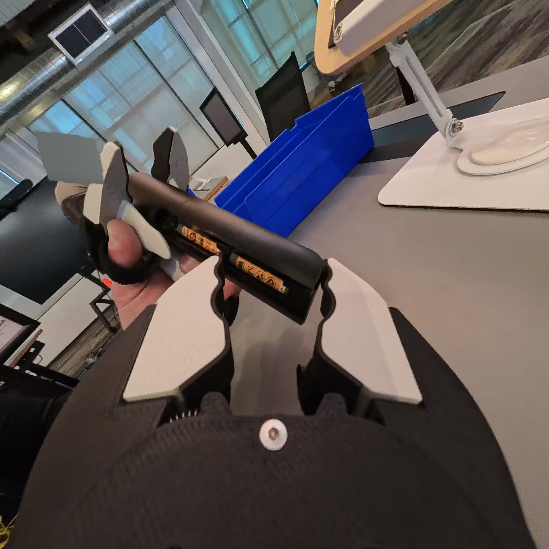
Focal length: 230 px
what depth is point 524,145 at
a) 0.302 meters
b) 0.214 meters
b)
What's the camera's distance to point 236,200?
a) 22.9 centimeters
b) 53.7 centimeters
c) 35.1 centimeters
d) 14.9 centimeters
b)
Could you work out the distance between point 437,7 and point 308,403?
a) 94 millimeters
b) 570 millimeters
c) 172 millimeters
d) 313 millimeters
d)
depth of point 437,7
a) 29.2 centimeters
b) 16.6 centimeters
b)
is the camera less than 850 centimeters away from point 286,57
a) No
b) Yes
b)
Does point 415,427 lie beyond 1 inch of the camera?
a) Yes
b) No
a)
